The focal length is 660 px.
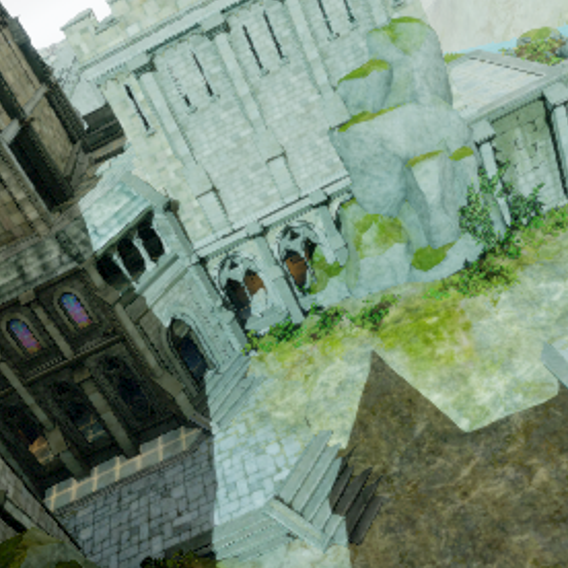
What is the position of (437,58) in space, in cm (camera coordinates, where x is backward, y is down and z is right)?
(-2867, -939, 624)

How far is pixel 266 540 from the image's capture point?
76.8 feet

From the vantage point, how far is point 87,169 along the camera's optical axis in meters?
33.3

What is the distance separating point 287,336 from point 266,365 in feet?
5.79

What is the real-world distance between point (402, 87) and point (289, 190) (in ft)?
20.7

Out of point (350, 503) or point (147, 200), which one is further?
point (147, 200)

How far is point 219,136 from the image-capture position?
2880cm

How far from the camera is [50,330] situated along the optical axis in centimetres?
2671

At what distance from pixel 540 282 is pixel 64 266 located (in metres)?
19.4

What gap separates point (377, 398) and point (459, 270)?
7.57 metres

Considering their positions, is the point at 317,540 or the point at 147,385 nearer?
the point at 317,540

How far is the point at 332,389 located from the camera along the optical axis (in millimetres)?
27719

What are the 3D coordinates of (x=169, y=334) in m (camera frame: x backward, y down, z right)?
(-29.47, 2.30, -5.28)

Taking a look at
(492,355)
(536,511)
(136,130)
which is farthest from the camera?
(136,130)

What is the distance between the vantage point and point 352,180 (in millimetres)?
30179

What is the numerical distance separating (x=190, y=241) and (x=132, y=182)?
3792 mm

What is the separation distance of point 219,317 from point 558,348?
14476 millimetres

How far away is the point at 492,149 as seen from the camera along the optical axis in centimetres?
3096

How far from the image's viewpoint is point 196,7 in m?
26.3

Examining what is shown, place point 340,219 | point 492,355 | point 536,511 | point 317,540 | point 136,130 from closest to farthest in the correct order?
point 536,511
point 317,540
point 492,355
point 136,130
point 340,219

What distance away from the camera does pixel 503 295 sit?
2797 centimetres

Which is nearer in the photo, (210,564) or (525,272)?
(210,564)

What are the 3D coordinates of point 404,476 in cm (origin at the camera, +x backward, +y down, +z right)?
(-2423, 698, 425)
